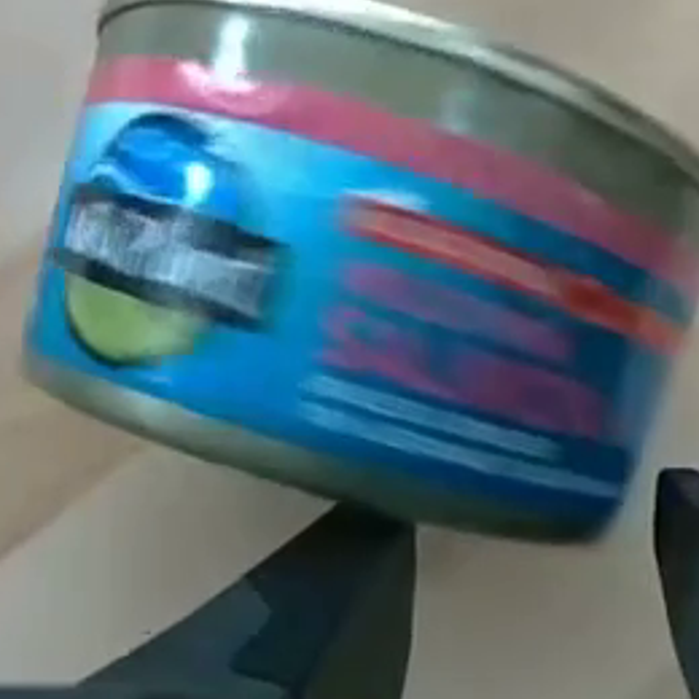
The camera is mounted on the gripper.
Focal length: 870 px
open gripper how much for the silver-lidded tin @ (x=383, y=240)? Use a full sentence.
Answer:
The real width of the silver-lidded tin @ (x=383, y=240) is roughly 4.3 cm.
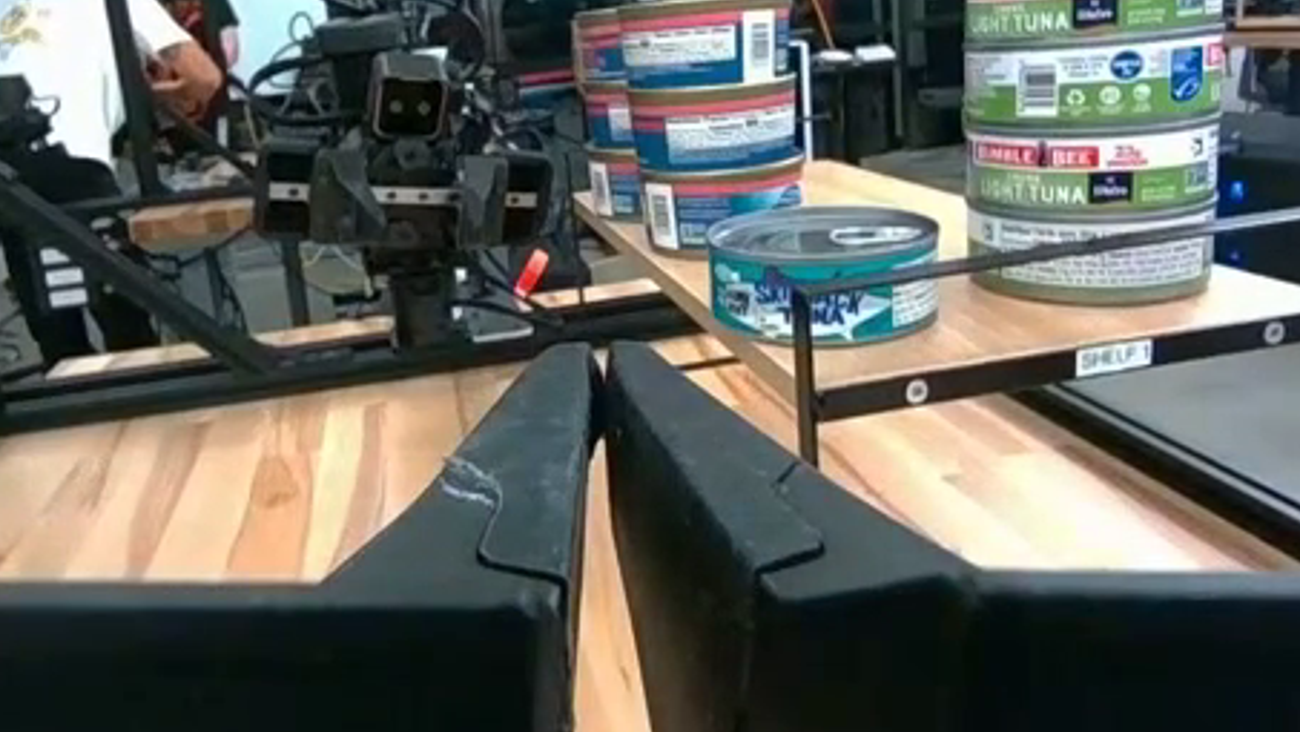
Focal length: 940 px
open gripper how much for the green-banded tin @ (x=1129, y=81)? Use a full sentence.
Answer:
The real width of the green-banded tin @ (x=1129, y=81) is roughly 3.2 cm.
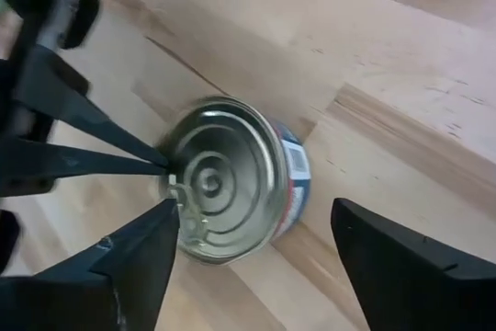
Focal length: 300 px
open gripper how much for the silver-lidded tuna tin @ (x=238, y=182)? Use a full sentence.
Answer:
The real width of the silver-lidded tuna tin @ (x=238, y=182) is roughly 7.7 cm.
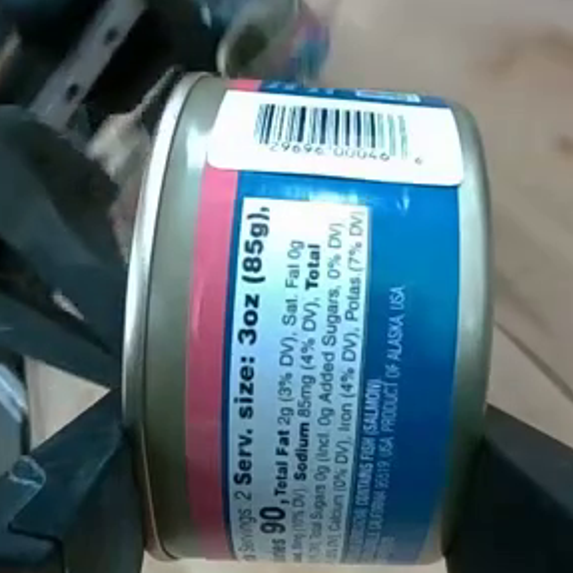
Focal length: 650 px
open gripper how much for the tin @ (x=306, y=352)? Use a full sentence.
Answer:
The real width of the tin @ (x=306, y=352) is roughly 4.6 cm.
